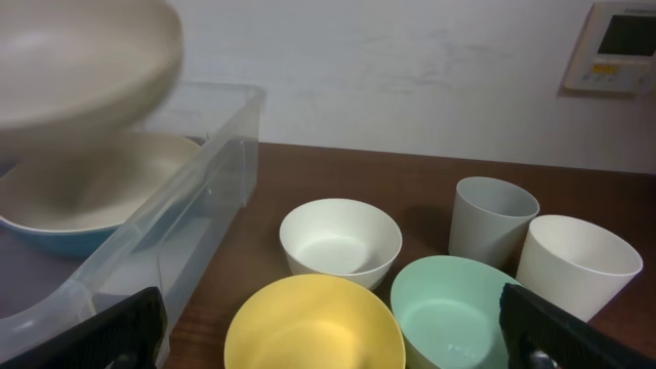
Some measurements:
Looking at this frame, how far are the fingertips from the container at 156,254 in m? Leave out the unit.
0.162
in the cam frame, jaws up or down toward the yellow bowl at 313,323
down
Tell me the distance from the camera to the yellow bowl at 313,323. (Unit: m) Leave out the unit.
0.279
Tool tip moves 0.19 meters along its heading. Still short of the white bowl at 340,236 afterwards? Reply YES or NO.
YES
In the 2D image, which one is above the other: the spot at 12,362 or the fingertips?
the fingertips
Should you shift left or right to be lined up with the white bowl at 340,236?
right
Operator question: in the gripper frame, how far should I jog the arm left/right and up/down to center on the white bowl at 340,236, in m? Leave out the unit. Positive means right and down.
0.016, 0.142
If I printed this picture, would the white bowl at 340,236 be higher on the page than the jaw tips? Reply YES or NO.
YES
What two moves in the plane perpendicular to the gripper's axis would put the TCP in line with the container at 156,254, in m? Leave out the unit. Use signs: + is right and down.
-0.110, 0.060
